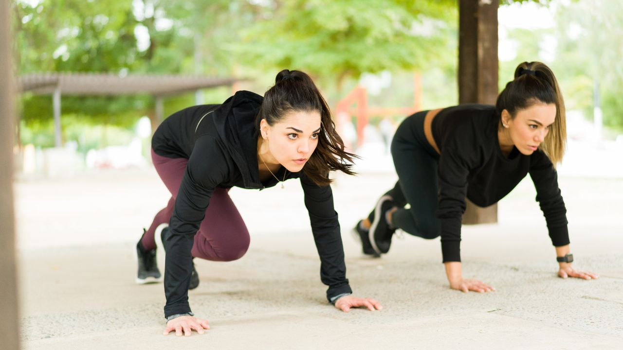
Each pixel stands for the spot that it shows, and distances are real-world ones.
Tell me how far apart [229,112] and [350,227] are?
14.6ft

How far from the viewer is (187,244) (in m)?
3.13

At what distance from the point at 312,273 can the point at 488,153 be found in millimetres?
1541

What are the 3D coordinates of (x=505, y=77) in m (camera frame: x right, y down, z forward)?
(8.39, -4.21, 29.14)

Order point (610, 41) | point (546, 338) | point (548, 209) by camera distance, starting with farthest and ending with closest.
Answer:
point (610, 41) → point (548, 209) → point (546, 338)

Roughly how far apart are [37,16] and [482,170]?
13.6m

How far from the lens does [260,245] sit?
243 inches

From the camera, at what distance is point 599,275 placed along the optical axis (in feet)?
13.6

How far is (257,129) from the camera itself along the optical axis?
3.20 meters

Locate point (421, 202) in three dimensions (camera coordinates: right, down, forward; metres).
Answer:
(0.73, 0.18, 4.50)

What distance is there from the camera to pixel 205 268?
199 inches

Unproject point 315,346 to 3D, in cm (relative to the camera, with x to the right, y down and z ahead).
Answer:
(2, 71, 278)

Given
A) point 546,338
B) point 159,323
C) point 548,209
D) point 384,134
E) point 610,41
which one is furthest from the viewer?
point 384,134

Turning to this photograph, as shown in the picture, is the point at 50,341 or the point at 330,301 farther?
the point at 330,301

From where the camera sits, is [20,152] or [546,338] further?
[20,152]

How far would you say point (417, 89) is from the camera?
33.9 m

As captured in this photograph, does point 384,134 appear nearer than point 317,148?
No

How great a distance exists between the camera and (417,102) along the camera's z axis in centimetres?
3353

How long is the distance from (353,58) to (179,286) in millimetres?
17294

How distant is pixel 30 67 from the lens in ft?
74.4

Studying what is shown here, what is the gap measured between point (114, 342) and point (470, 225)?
4.76 metres

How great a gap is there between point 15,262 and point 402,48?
18830 mm

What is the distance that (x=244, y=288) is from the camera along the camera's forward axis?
423 centimetres
